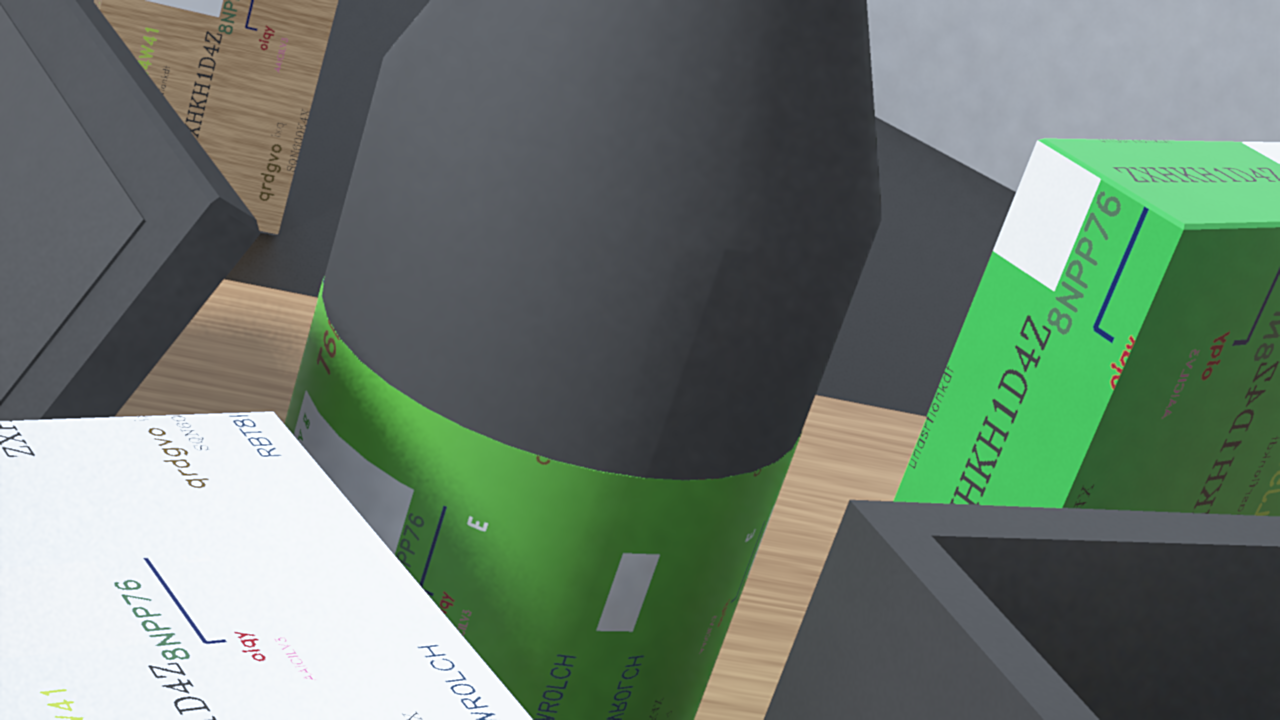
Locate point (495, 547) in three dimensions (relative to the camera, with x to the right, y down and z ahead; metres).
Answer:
(-0.020, 0.026, 0.318)

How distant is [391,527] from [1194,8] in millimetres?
3408

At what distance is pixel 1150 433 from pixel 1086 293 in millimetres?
34

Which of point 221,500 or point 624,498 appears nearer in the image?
point 221,500

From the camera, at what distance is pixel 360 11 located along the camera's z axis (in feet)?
11.828

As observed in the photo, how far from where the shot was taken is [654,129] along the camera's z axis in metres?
0.298

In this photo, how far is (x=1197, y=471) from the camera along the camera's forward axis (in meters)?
0.463

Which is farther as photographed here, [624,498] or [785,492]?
[785,492]

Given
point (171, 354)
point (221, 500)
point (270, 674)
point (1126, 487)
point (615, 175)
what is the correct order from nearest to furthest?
point (270, 674), point (221, 500), point (615, 175), point (1126, 487), point (171, 354)

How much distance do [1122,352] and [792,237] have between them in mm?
137

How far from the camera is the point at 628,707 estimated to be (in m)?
0.338

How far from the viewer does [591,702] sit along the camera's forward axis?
0.333m

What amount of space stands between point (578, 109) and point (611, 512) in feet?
0.188

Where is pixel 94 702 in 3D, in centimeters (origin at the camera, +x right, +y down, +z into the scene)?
(-5.1, 3.2, 21.1)

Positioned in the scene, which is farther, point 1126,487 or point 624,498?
point 1126,487

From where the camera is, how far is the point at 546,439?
311 millimetres

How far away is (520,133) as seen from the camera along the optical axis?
30.0 centimetres

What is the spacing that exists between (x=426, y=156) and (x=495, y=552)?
0.056 meters

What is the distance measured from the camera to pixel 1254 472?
0.479 m

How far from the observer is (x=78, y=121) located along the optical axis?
0.973ft

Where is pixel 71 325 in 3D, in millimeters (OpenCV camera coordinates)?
(-69, -4, 277)

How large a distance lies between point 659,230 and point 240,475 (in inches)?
2.77

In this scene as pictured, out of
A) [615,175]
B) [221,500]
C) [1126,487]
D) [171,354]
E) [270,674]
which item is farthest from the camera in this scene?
[171,354]
